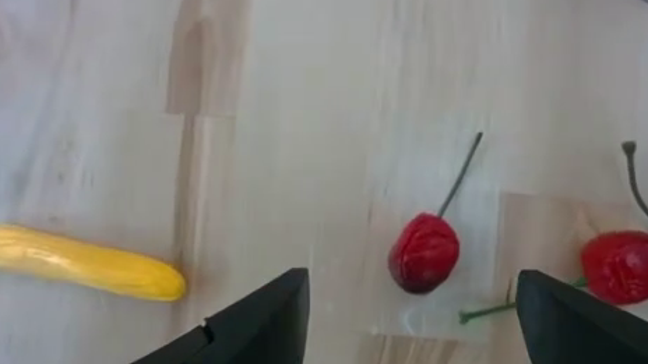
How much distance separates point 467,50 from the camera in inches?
5.85

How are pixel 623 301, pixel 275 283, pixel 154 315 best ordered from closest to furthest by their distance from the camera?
pixel 275 283 < pixel 623 301 < pixel 154 315

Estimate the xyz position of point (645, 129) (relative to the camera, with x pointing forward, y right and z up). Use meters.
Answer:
(0.140, 0.107, 0.018)

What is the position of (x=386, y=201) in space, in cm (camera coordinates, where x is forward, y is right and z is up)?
(14.5, 2.0, -0.6)

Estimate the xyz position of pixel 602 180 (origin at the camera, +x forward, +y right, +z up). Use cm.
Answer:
(13.9, 9.2, 0.1)

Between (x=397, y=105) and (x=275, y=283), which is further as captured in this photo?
(x=397, y=105)

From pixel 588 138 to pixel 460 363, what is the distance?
8.5 centimetres

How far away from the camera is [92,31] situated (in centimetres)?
16.0

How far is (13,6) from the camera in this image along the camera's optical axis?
6.42 inches

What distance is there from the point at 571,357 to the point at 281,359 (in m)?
0.053

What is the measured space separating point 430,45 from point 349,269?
0.079 m

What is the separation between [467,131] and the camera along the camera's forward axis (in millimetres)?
145

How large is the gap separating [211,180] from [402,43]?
0.253 feet

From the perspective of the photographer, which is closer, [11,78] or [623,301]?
[623,301]

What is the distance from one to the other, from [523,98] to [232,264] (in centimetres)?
10.9

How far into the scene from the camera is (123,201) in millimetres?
152

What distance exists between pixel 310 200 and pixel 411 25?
0.067m

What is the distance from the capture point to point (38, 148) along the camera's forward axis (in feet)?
0.513

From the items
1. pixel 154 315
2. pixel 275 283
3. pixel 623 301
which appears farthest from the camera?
pixel 154 315

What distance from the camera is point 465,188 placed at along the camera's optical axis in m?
0.143

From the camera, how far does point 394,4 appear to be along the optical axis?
0.153 meters

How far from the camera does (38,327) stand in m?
0.149

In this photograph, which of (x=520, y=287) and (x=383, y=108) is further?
(x=383, y=108)
